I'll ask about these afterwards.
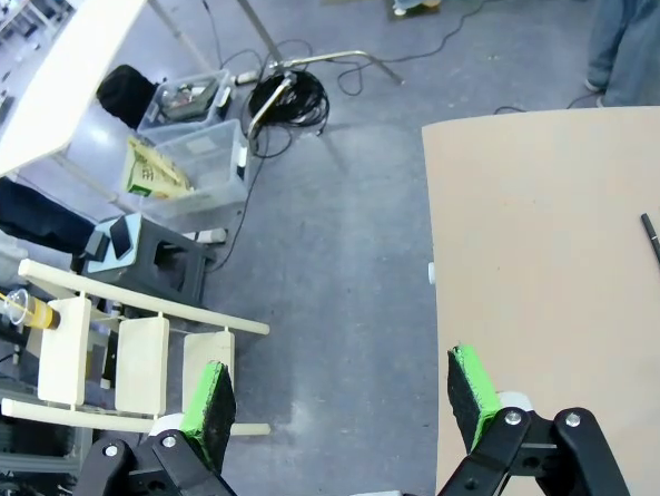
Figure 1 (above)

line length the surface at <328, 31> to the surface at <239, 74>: 0.58 metres
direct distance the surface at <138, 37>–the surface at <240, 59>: 1.54 metres
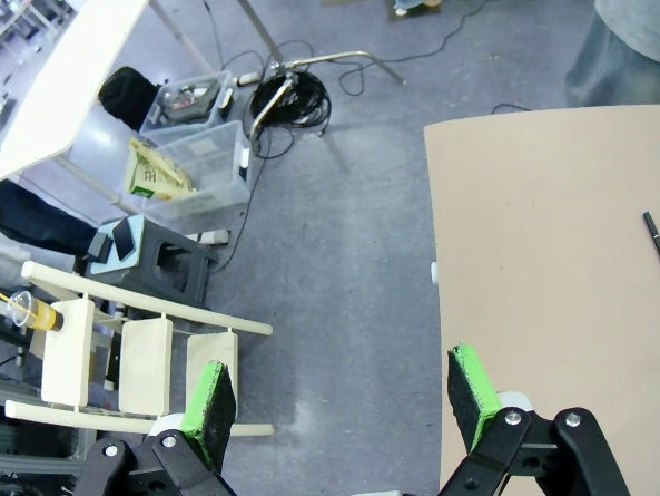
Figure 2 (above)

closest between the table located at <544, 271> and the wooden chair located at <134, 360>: the table
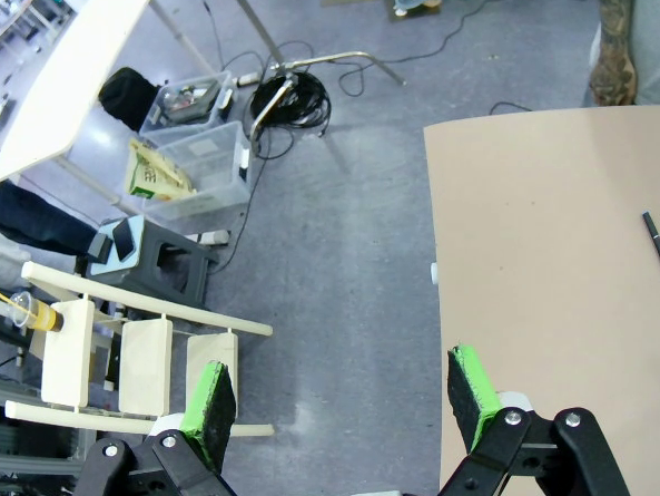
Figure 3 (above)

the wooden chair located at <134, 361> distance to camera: 1.15 metres
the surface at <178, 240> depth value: 1.53 metres
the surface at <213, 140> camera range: 1.85 metres
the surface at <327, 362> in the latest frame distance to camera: 1.38 metres
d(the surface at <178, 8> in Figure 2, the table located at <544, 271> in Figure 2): 3.75 metres
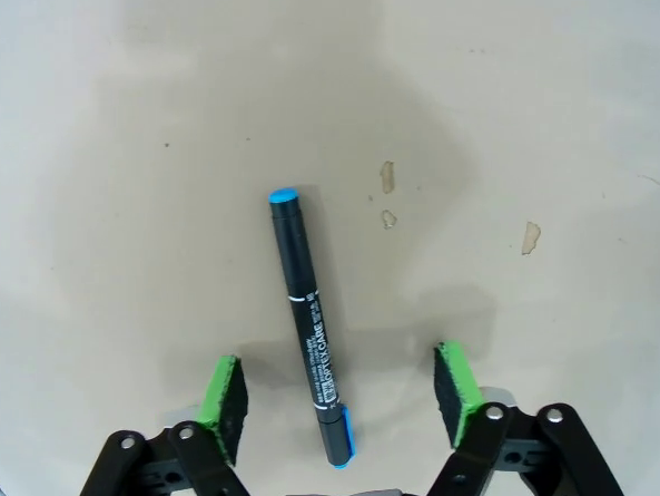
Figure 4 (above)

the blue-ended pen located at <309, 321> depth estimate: 0.14 metres
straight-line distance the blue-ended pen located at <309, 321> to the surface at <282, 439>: 0.08 metres
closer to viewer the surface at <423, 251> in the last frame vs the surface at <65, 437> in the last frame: the surface at <423, 251> in the last frame
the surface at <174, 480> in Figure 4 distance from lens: 0.09 metres
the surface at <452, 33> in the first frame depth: 1.77 metres
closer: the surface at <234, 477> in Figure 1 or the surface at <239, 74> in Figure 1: the surface at <234, 477> in Figure 1
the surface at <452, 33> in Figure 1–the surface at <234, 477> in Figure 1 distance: 2.20 metres
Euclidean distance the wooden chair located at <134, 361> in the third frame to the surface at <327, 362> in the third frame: 0.66 metres
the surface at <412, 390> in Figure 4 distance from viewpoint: 0.16 metres
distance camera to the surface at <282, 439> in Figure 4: 0.17 metres
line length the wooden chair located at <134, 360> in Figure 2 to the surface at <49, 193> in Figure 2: 2.20 metres
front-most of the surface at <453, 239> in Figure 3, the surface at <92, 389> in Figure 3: the surface at <453, 239> in Figure 3
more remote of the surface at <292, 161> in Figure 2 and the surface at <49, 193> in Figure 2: the surface at <49, 193> in Figure 2
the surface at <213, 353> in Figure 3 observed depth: 1.33 metres
